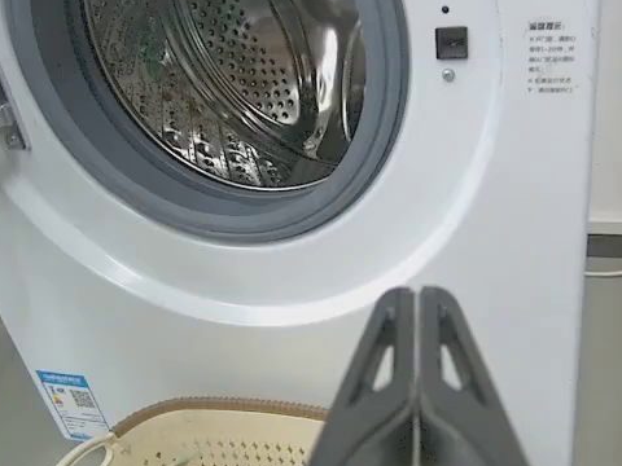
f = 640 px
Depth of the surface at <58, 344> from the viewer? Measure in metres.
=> Looks like 0.729 metres.
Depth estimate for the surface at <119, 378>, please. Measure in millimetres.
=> Around 722 millimetres.
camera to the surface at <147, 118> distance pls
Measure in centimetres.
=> Its depth is about 68.8 centimetres.
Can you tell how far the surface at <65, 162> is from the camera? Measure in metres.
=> That's 0.621 metres.
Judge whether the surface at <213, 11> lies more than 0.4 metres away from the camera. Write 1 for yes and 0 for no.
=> 1
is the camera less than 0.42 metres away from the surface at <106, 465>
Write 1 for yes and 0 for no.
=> 0
